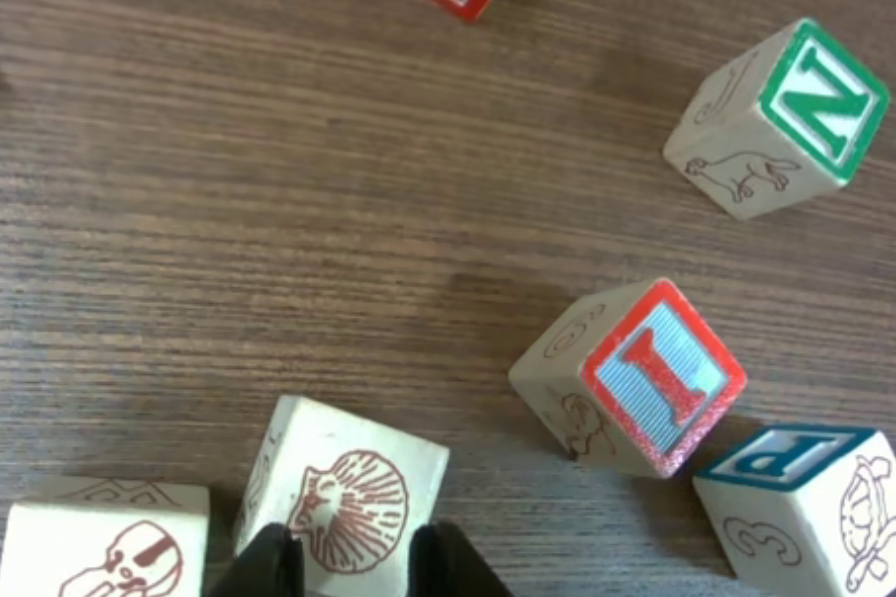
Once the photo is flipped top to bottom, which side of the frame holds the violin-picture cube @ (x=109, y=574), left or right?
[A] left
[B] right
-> A
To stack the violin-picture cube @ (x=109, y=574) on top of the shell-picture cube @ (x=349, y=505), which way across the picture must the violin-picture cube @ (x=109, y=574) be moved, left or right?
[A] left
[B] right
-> B
